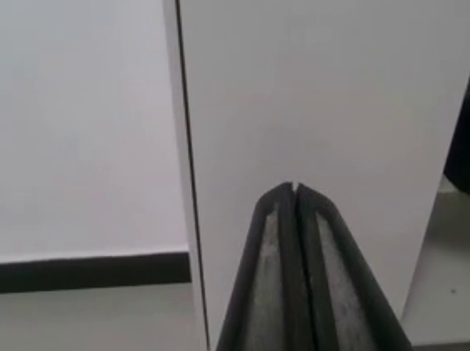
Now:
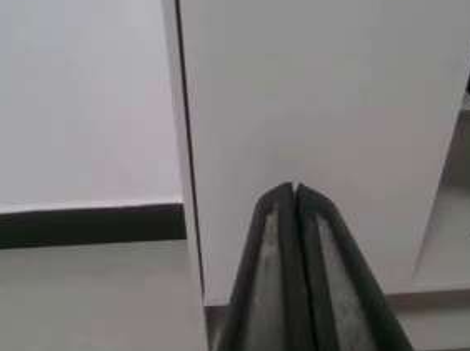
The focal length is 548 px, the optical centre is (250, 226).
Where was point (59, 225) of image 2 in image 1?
[73, 271]
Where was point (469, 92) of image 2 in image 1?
[447, 172]
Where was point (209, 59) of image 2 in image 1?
[216, 171]
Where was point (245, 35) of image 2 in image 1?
[247, 153]
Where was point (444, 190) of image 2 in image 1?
[427, 246]
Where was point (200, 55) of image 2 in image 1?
[209, 169]
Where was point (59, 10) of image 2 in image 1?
[78, 90]
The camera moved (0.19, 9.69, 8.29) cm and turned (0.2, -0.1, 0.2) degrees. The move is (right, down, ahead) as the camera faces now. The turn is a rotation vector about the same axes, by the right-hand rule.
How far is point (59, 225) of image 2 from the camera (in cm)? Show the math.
Same point in image 1: (73, 271)
Lens distortion: small
Without the rotation = (73, 271) rotated by (-0.2, 0.1, -0.2) degrees = (74, 274)
Shift in y = 274 - 225 = 49 px
Pixels from centre = 274 - 226 = 48 px
Depth = (focal length · move down - pixels from centre · move ahead) / shift = (548 · 9.69 - 48 · 8.29) / 49 = (5310.12 - 397.92) / 49 = 4912.2 / 49 = 100.2 cm
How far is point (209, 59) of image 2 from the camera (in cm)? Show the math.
Same point in image 1: (216, 171)
Lens distortion: small
Without the rotation = (216, 171) rotated by (-0.2, 0.1, -0.2) degrees = (217, 173)
Shift in y = 173 - 59 = 114 px
Pixels from centre = 173 - 226 = -53 px
Depth = (focal length · move down - pixels from centre · move ahead) / shift = (548 · 9.69 - (-53) · 8.29) / 114 = (5310.12 - (-439.37)) / 114 = 5749.49 / 114 = 50.4 cm
